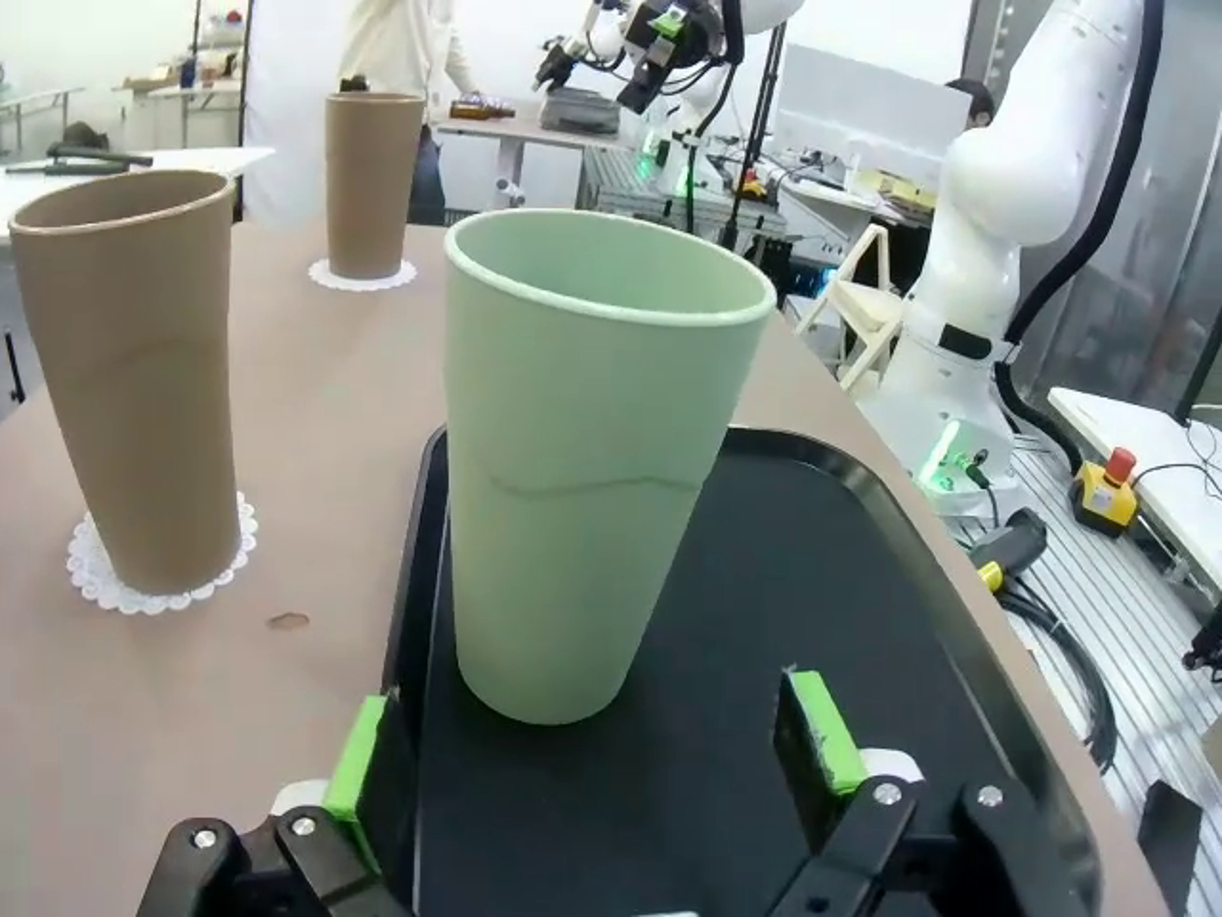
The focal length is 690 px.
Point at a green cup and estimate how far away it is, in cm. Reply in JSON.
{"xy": [594, 459], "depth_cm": 15.5}
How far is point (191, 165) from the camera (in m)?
1.009
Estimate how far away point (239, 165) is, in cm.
100.0
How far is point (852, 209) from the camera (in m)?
1.973
